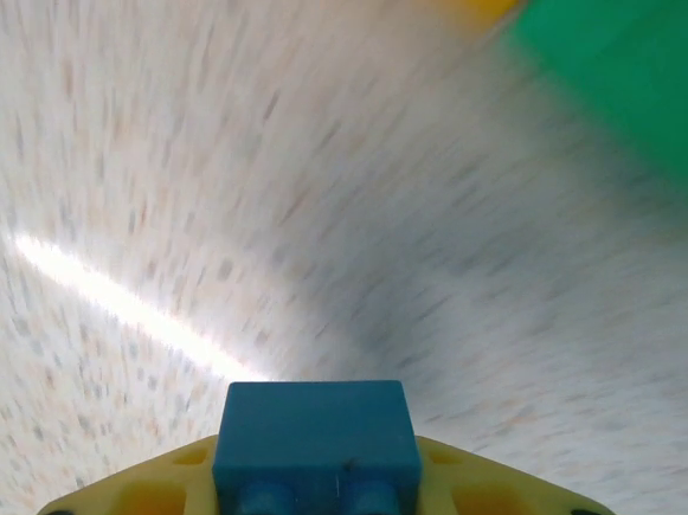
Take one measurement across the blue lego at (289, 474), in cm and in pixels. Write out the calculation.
Physical size ≈ 3.1 cm
Opposite edges: (213, 474), (420, 474)
Size in the image = 420 - 213 = 207 px
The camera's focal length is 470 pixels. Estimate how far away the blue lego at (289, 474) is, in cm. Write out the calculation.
Distance from the camera = focal length * physical size / size in the image = 470 * 3.1 / 207 = 7.0 cm
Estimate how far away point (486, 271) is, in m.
0.137
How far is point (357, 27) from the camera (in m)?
0.121
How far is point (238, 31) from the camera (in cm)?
12.3
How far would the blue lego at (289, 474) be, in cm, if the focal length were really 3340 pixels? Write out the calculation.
Distance from the camera = focal length * physical size / size in the image = 3340 * 3.1 / 207 = 50.0 cm
